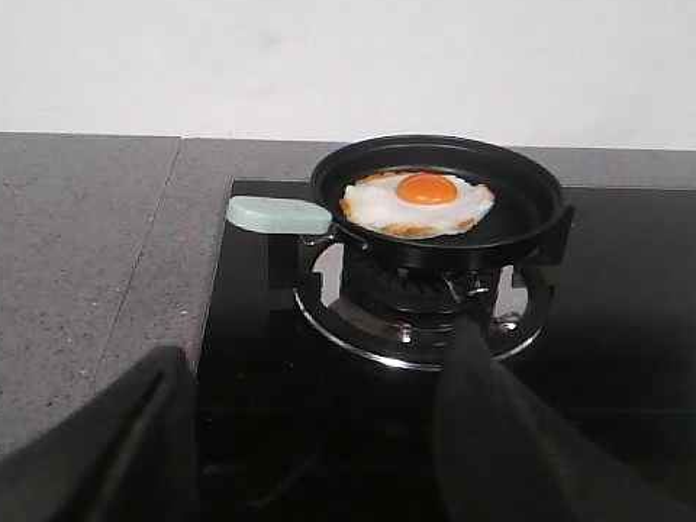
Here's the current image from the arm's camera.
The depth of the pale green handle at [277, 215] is 14.7 inches.
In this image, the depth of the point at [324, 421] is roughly 16.0 inches.
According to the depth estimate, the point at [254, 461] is 15.0 inches from the camera.
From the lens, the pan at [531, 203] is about 18.8 inches away.
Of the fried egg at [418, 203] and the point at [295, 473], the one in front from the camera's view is the point at [295, 473].
